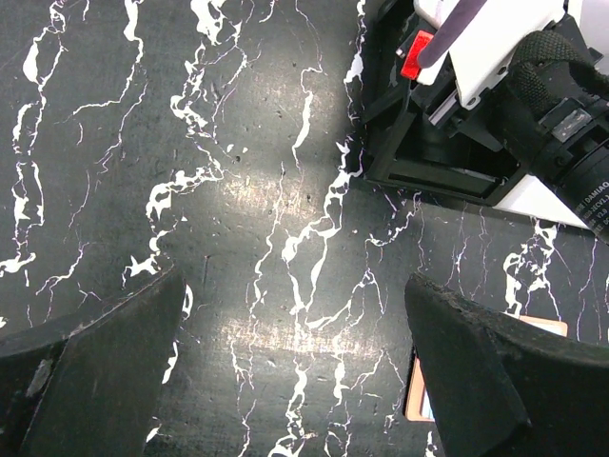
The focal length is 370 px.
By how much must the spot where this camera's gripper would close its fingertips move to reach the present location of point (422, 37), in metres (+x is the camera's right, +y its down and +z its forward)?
(0.055, -0.101, 0.007)

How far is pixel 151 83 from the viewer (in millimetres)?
276

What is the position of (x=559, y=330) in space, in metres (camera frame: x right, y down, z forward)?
(0.252, 0.096, 0.355)

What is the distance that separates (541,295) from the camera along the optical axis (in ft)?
1.182

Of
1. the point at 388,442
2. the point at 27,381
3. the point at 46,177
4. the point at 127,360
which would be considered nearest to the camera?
the point at 27,381

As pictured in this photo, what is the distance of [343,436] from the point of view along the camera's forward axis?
1.013 ft

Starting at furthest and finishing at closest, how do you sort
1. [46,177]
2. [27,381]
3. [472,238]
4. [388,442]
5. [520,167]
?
1. [472,238]
2. [388,442]
3. [520,167]
4. [46,177]
5. [27,381]

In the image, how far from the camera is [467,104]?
0.686 ft

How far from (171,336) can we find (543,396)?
11.5 centimetres

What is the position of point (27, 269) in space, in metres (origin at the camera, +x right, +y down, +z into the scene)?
(-0.187, 0.027, 0.255)

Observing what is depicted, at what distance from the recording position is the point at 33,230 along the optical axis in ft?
0.840

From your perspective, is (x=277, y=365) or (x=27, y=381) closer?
(x=27, y=381)

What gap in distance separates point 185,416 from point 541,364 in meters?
0.275

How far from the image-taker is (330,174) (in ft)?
1.014

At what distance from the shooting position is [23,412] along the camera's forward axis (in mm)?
63

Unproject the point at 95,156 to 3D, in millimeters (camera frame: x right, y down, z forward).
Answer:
(-145, -54, 266)

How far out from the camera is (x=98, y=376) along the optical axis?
0.284ft

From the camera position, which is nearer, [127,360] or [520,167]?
[127,360]

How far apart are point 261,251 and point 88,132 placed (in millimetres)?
152

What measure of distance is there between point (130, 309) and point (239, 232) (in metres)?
0.189

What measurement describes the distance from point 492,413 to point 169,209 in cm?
24.7

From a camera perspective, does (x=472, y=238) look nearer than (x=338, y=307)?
No

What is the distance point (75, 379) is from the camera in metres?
0.078

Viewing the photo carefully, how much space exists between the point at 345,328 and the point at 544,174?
18.2cm

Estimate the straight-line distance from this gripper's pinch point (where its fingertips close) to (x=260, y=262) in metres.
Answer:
0.147

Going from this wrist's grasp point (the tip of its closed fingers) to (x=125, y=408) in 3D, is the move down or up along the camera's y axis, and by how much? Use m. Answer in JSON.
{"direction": "down", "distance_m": 0.029}

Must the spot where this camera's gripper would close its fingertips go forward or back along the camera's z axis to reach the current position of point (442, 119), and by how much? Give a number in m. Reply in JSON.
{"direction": "forward", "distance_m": 0.069}
